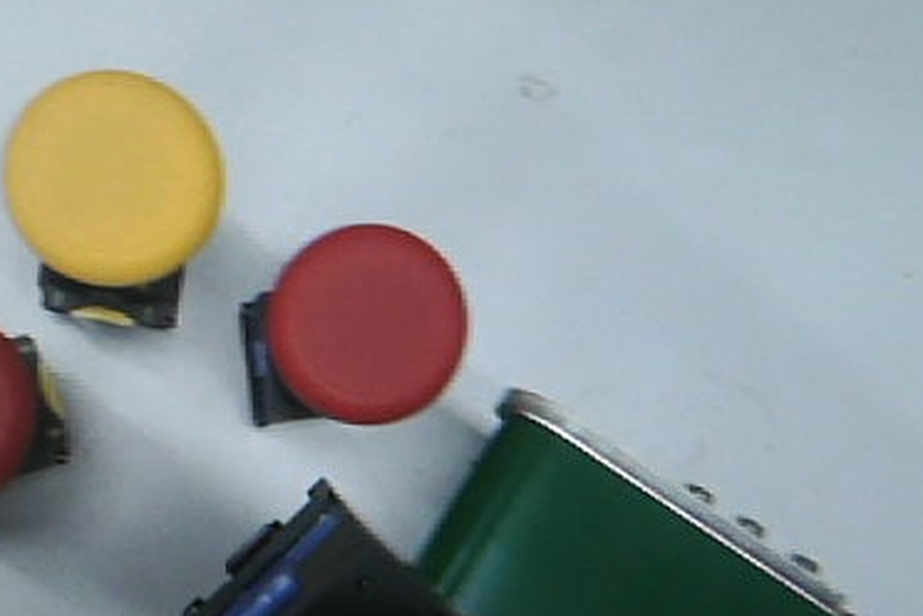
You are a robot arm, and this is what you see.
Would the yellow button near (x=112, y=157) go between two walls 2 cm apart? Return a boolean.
false
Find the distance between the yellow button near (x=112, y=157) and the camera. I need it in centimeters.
21.5 cm
